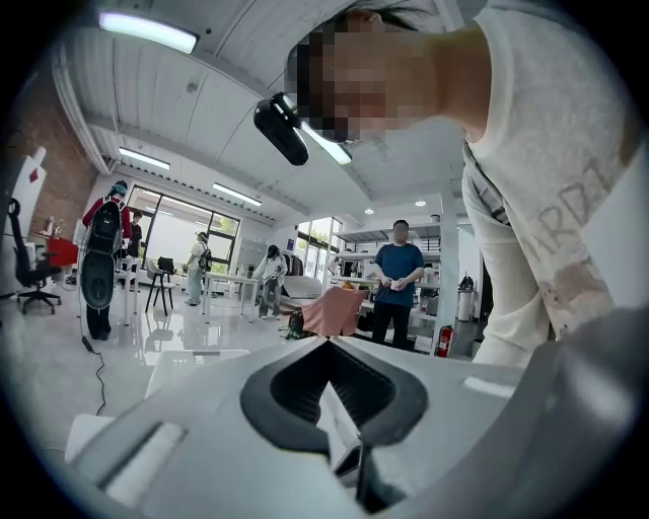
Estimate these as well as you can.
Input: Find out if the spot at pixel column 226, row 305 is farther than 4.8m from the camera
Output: no
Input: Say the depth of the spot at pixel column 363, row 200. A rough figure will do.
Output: 3.3m
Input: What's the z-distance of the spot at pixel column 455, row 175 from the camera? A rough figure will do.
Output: 1.9m
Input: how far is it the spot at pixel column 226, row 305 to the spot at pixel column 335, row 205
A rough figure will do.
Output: 3.6m
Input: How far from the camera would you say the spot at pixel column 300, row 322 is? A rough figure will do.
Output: 2.1m
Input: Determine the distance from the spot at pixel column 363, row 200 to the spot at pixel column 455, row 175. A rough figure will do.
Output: 1.9m
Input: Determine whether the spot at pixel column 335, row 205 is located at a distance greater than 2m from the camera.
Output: yes
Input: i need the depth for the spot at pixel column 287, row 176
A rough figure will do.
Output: 2.9m
